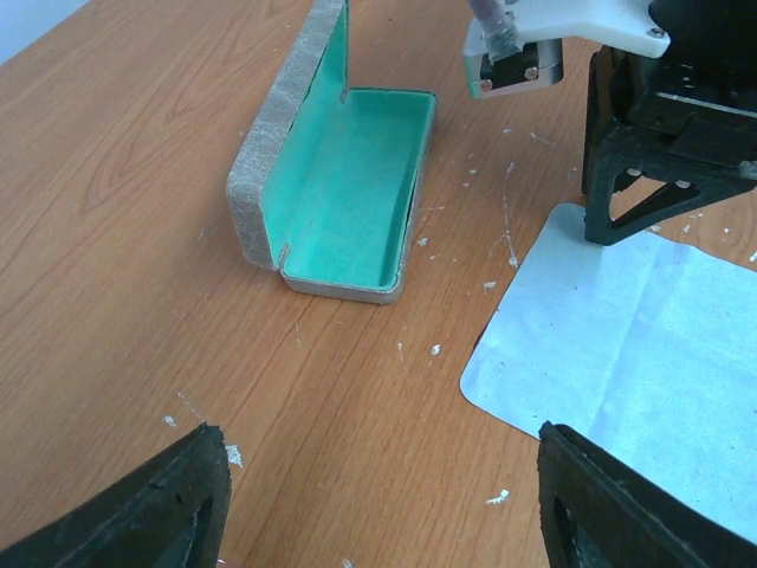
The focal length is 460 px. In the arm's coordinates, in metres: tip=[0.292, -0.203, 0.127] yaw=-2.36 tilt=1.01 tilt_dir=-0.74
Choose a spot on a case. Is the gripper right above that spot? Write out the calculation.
Case: at (324, 182)
Going straight down, the gripper lands at: (401, 520)
Gap right in the picture ≈ -0.045 m
Gap up in the picture ≈ 0.194 m
Picture right, in the arm's axes = (cos(yaw), sin(yaw)) = (cos(-2.36), sin(-2.36)) = (-0.710, -0.704)
Picture up, in the arm's axes = (-sin(yaw), cos(yaw)) = (0.704, -0.710)
Move = gap right · picture right + gap up · picture up = -0.045 · (-0.710, -0.704) + 0.194 · (0.704, -0.710) = (0.169, -0.106) m
New position = tip + move = (0.292, -0.203) + (0.169, -0.106) = (0.461, -0.309) m
Length of the move = √(0.169² + (-0.106)²) = 0.199 m
Lined up (within 0.02 m)? 0.199 ≥ 0.02, so no
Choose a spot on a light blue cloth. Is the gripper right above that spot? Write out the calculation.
Light blue cloth: at (623, 342)
Going straight down, the gripper lands at: (401, 520)
Gap right in the picture ≈ 0.112 m
Gap up in the picture ≈ 0.079 m
Picture right, in the arm's axes = (cos(yaw), sin(yaw)) = (cos(-2.36), sin(-2.36)) = (-0.710, -0.704)
Picture up, in the arm's axes = (-sin(yaw), cos(yaw)) = (0.704, -0.710)
Move = gap right · picture right + gap up · picture up = 0.112 · (-0.710, -0.704) + 0.079 · (0.704, -0.710) = (-0.024, -0.135) m
New position = tip + move = (0.292, -0.203) + (-0.024, -0.135) = (0.268, -0.338) m
Length of the move = √((-0.024)² + (-0.135)²) = 0.137 m
Lined up (within 0.02 m)? 0.137 ≥ 0.02, so no
